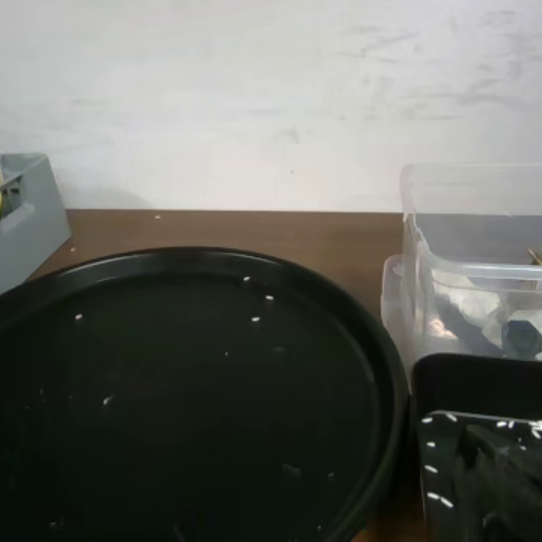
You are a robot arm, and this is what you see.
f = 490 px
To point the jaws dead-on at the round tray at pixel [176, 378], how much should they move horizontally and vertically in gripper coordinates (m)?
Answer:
Move the gripper 0.031 meters to the left and 0.151 meters down.
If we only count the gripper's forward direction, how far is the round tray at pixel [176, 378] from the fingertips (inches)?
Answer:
8.7 inches forward.
